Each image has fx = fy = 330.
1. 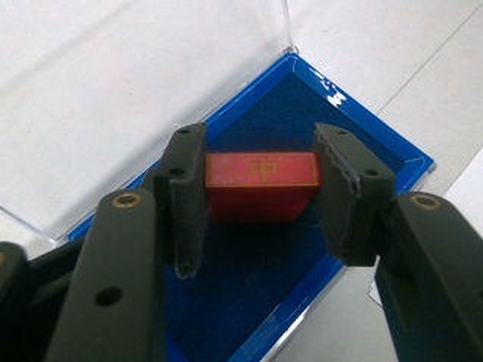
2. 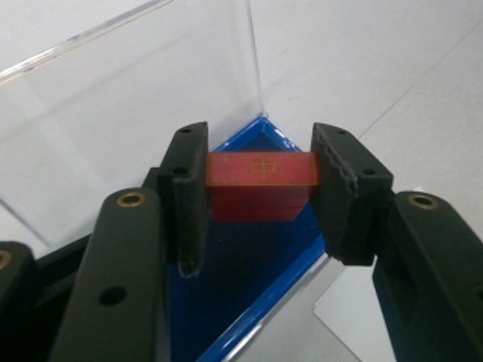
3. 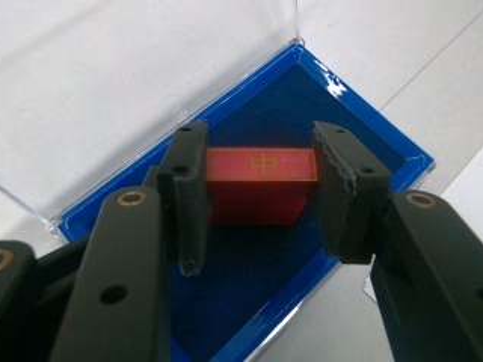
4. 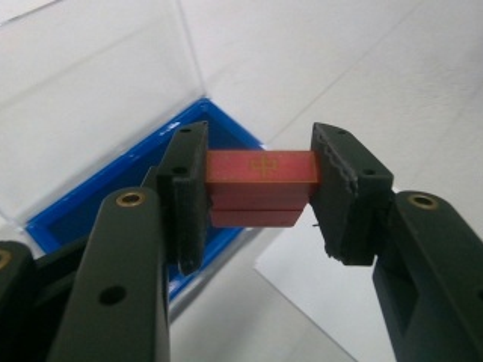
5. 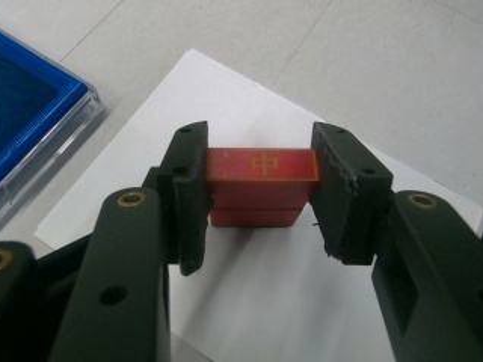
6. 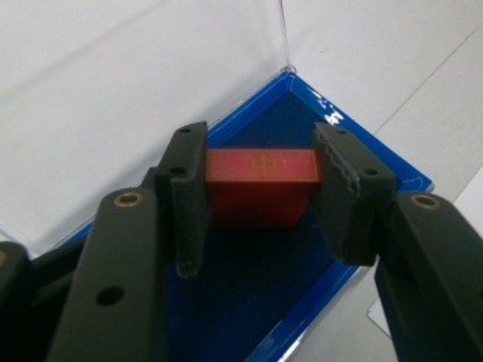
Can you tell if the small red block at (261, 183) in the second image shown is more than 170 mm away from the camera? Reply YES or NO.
NO

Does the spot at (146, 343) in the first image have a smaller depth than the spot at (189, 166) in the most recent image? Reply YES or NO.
YES

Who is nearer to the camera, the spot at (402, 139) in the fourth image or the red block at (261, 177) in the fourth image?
The red block at (261, 177) in the fourth image

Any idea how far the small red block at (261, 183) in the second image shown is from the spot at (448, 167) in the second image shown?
Approximately 179 mm

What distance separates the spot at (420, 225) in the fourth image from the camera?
Approximately 69 mm

